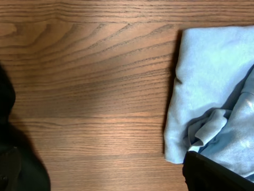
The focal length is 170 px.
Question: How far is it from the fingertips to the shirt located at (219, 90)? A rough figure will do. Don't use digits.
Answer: Twenty centimetres.

